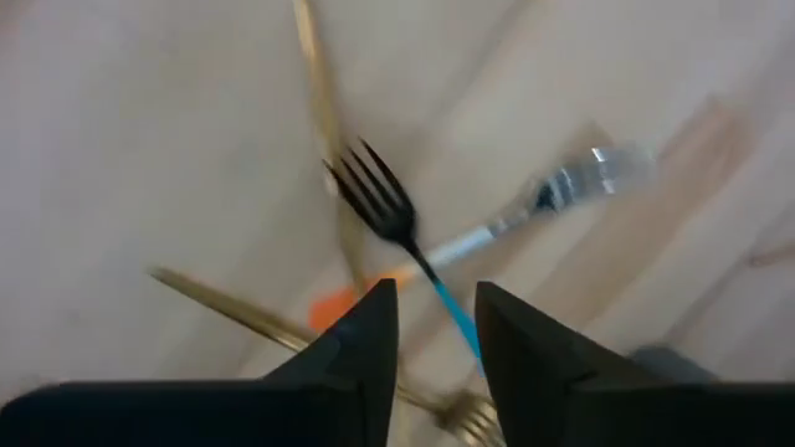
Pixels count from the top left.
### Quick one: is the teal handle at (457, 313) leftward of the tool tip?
No

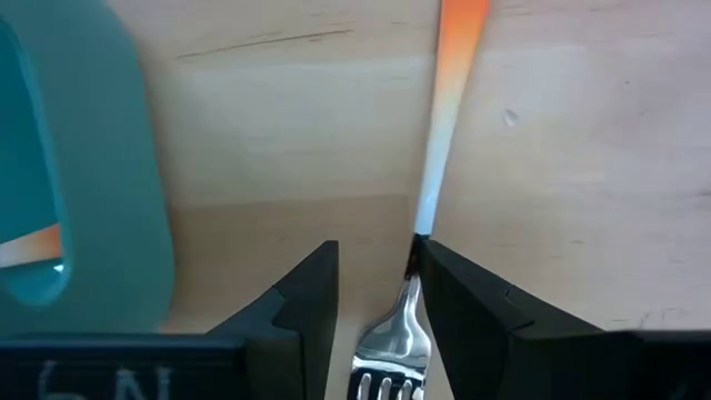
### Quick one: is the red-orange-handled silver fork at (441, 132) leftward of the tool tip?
No

